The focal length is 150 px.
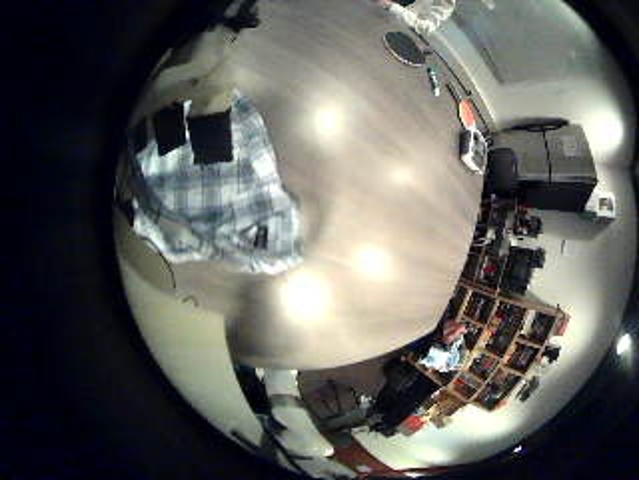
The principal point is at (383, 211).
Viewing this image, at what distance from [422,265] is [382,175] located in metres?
0.277

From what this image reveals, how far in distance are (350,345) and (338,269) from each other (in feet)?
0.742

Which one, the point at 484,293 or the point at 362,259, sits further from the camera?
the point at 484,293

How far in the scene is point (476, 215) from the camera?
610 millimetres

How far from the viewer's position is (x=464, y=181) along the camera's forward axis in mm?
524

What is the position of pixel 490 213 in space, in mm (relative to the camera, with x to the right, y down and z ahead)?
(1411, 22, 1721)

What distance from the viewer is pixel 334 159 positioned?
0.831ft

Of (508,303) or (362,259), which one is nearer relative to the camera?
(362,259)

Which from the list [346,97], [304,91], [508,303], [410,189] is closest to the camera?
[304,91]

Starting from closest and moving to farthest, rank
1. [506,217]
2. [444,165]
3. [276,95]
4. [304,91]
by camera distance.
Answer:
[276,95] < [304,91] < [444,165] < [506,217]

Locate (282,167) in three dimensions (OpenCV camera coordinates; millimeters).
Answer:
(-161, -71, 205)

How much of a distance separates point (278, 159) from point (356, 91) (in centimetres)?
21.3

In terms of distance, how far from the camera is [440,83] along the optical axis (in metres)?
0.429

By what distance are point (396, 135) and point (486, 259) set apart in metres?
1.977

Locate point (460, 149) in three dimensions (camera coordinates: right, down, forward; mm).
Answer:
(286, -232, 496)

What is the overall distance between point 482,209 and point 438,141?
6.771 ft

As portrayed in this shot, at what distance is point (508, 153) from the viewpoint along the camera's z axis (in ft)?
3.628

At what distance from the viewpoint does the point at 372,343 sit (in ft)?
1.086

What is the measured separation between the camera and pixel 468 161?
485 mm

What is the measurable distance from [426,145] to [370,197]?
0.231 metres

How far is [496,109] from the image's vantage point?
1285 mm

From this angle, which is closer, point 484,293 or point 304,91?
point 304,91

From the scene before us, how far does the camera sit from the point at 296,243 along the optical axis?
0.677 ft
